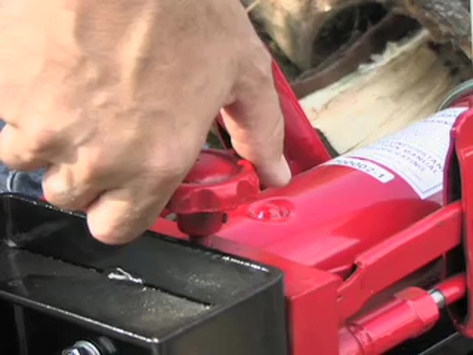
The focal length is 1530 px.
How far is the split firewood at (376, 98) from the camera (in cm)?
130.0
